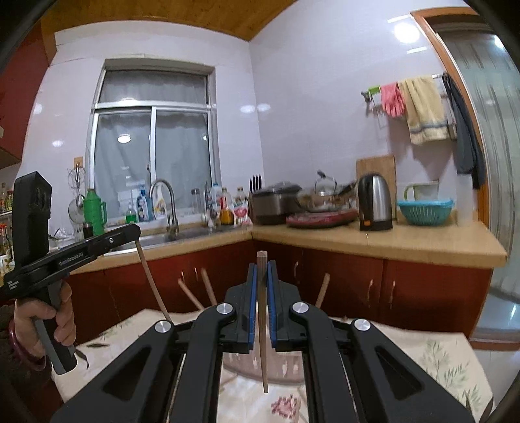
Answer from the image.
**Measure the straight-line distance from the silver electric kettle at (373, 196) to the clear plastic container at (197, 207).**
About 1288 millimeters, straight-line.

